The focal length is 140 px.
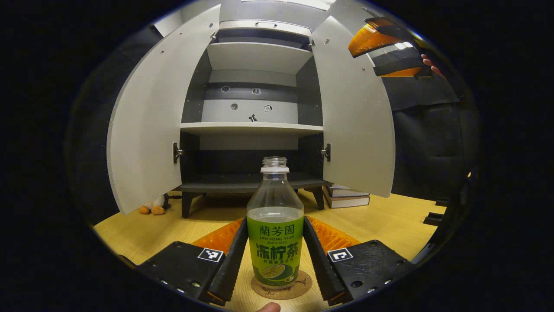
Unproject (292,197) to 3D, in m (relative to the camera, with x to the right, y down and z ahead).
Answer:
(0.015, 0.040, 0.122)

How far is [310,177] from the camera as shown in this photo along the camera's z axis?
0.465m

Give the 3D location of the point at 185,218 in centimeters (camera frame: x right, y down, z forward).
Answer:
(-29.2, 21.6, 32.9)

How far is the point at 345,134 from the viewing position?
324 millimetres

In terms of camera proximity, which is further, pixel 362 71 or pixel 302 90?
pixel 302 90

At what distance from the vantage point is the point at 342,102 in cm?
31.7

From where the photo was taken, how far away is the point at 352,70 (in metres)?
0.246

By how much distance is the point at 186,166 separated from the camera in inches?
14.26

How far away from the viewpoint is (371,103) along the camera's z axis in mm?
222

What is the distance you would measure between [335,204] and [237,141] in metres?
0.484

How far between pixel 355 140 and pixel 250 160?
432 mm

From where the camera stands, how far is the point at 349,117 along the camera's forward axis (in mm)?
302

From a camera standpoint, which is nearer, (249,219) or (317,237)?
(317,237)

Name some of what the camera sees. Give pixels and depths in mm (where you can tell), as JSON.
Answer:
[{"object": "pale grey cabinet doors", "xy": [147, 125]}, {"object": "coaster", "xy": [283, 293]}, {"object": "light wooden tabletop", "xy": [381, 221], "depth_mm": 302}]

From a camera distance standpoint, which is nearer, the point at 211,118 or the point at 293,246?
the point at 293,246

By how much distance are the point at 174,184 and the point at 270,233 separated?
11.76 inches

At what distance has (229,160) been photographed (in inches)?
22.54

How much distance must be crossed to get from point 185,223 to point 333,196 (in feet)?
1.698
